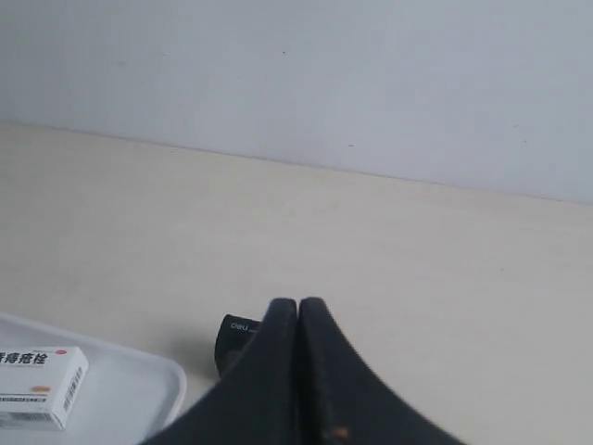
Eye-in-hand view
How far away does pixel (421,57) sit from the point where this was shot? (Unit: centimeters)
51.4 centimeters.

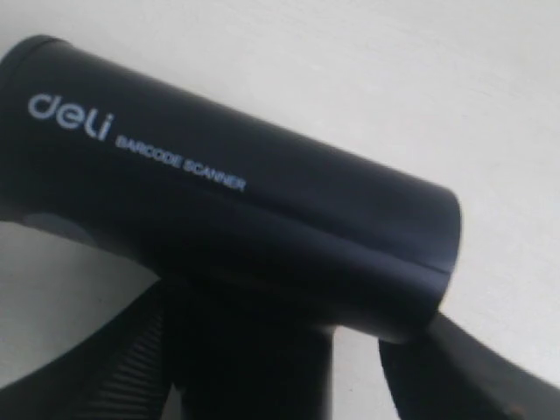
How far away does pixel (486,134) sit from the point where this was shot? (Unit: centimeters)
16.2 centimeters.

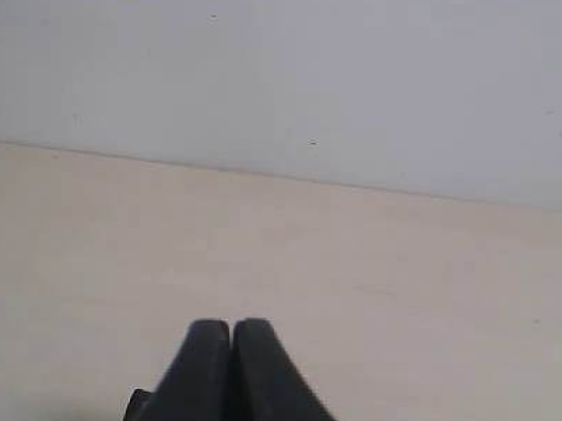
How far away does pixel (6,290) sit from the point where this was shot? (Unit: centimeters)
55.5 centimeters.

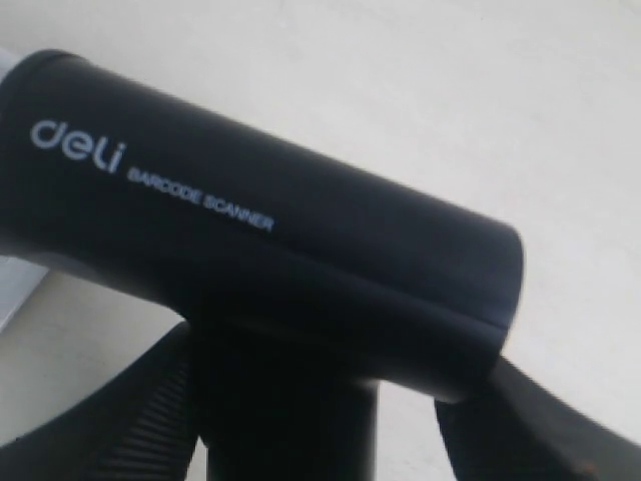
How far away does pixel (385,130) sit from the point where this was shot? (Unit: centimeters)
23.3 centimeters.

